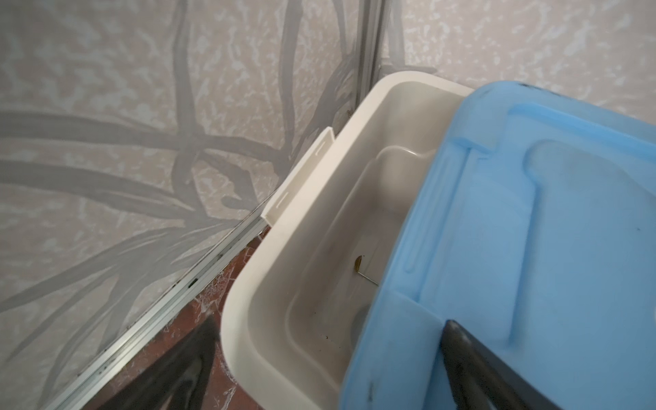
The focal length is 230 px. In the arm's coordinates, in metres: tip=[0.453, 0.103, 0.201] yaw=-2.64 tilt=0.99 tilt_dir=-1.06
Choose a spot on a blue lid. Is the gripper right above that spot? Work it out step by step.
Blue lid: at (524, 252)
Where the gripper would land: (328, 343)
Gap right in the image ≈ 0.099 m
Gap up in the image ≈ 0.032 m
Image right, in the arm's axes = (cos(yaw), sin(yaw)) = (cos(-2.64), sin(-2.64)) = (-0.877, -0.481)
Image up, in the arm's axes = (-sin(yaw), cos(yaw)) = (0.481, -0.877)
Move = gap right · image right + gap up · image up = 0.099 · (-0.877, -0.481) + 0.032 · (0.481, -0.877) = (-0.071, -0.076) m
Target = tip + move = (0.453, 0.103) + (-0.071, -0.076) = (0.382, 0.027) m
Length of the move = √((-0.071)² + (-0.076)²) = 0.104 m
Lined up (within 0.02 m)? 0.104 ≥ 0.02, so no
